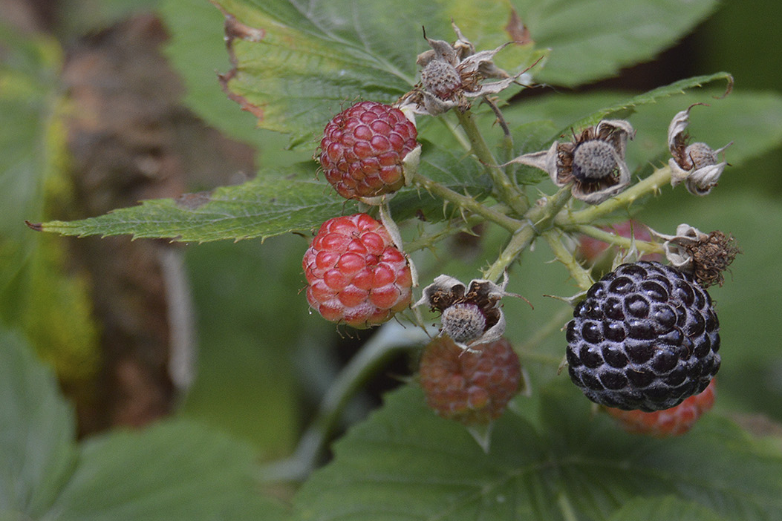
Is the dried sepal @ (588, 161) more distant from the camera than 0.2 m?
No

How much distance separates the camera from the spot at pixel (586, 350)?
0.127 m

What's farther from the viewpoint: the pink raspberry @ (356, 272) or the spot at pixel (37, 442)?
The spot at pixel (37, 442)

